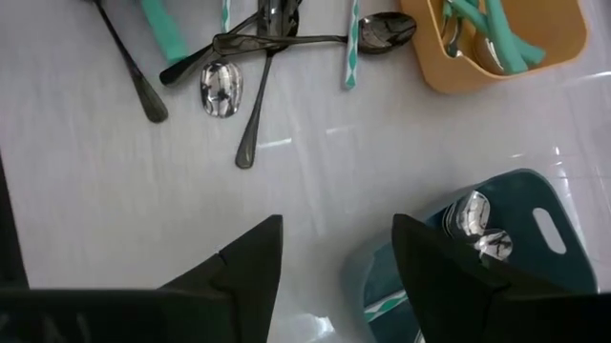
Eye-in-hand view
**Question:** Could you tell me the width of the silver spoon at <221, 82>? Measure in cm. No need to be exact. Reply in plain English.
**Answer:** To fit around the silver spoon at <221, 82>, the fingers should spread 4 centimeters.

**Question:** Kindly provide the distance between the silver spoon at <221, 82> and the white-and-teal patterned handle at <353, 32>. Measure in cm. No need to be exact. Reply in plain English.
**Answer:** Taking depth into account, the silver spoon at <221, 82> and the white-and-teal patterned handle at <353, 32> are 14 centimeters apart.

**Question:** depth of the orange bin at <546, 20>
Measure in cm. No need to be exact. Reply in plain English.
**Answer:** The camera is separated from the orange bin at <546, 20> by 31 centimeters.

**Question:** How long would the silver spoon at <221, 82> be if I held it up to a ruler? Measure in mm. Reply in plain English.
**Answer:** Taking its longest dimension, the silver spoon at <221, 82> measures about 53 millimeters.

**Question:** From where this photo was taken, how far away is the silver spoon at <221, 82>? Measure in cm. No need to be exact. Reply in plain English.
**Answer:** In this image, the depth of the silver spoon at <221, 82> is roughly 28 centimeters.

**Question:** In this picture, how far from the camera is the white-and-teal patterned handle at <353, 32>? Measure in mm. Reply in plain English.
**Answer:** The white-and-teal patterned handle at <353, 32> sits 313 millimeters from the camera.

